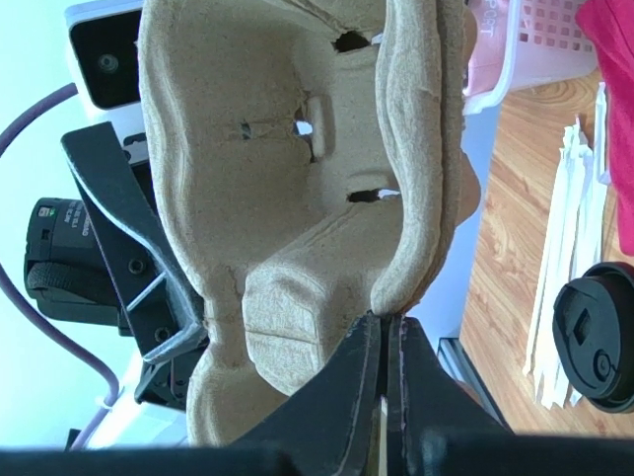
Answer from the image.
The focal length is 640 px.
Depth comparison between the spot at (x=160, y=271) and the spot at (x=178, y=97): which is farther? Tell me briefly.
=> It's the spot at (x=160, y=271).
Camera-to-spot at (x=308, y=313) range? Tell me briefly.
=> 15.6 centimeters, roughly.
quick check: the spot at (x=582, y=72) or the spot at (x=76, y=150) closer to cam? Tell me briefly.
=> The spot at (x=76, y=150) is in front.
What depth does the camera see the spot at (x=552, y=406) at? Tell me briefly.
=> Roughly 59.4 centimeters.
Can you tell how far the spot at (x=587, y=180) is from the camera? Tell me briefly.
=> Roughly 54.3 centimeters.
